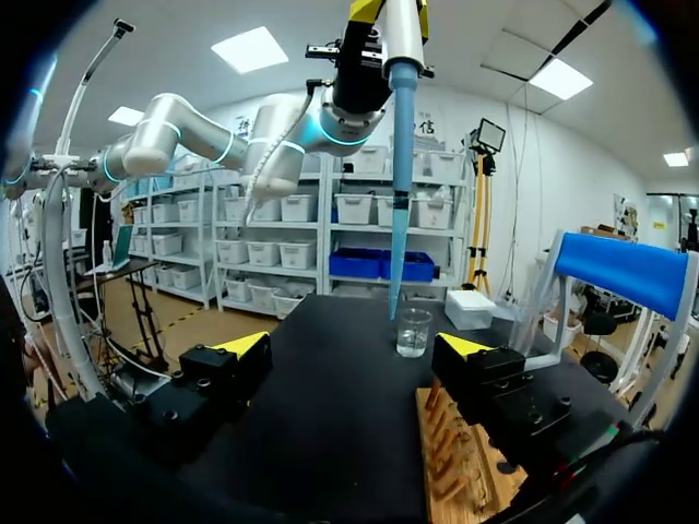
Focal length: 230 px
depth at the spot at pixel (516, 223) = 7.0 feet
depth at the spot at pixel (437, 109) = 6.8 feet
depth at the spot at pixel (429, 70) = 0.6 feet
